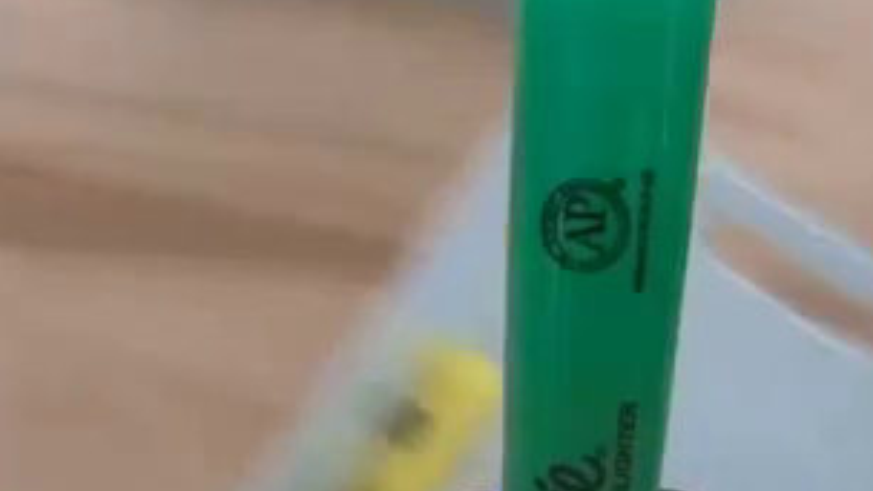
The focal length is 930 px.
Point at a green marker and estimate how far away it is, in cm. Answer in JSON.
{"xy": [615, 18], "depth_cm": 7.5}
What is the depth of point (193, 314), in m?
0.252
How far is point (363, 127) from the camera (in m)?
0.267
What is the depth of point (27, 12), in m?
0.267
